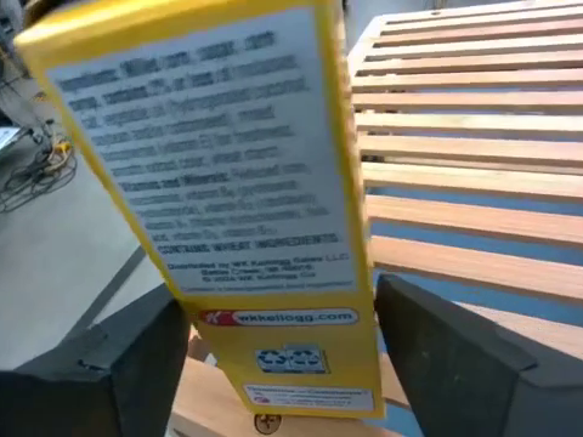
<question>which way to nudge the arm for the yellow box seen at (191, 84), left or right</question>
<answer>Left</answer>
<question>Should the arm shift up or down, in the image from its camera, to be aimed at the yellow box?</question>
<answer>Up</answer>
